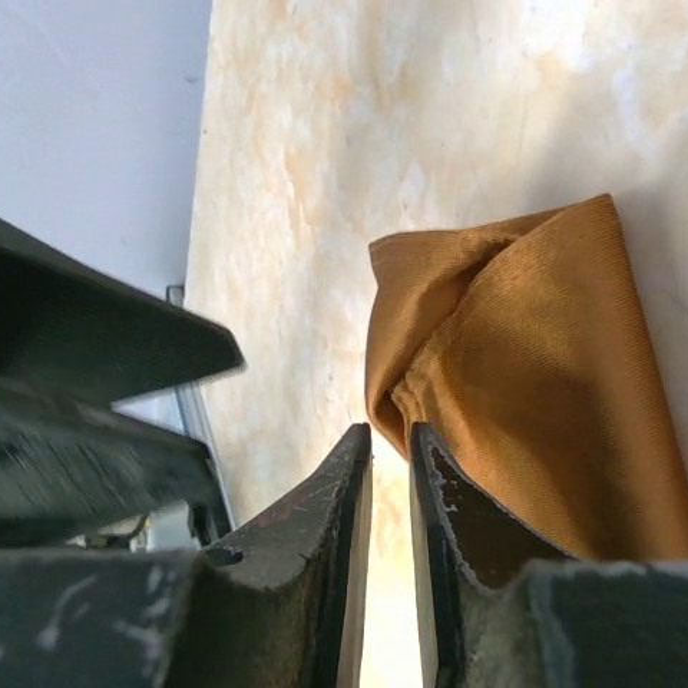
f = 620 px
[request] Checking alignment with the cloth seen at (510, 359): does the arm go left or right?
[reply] right
